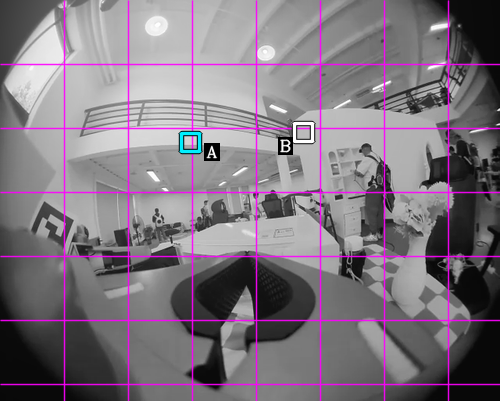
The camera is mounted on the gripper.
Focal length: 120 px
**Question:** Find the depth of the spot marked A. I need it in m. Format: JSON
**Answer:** {"estimate_m": 2.1}

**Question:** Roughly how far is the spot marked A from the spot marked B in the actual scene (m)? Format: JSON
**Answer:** {"estimate_m": 3.2}

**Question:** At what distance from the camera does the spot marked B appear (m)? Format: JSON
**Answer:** {"estimate_m": 3.2}

